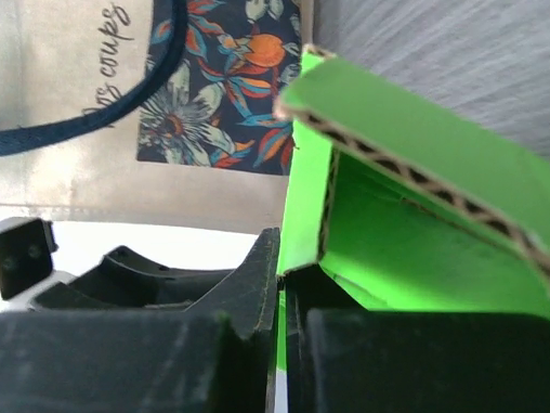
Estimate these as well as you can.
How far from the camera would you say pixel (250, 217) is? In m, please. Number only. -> 0.38
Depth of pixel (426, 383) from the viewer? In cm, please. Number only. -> 3
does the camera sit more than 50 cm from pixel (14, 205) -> nope
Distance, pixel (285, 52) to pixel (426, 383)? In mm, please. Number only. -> 336
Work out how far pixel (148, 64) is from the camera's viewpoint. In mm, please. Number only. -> 299
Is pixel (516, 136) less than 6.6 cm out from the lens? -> nope
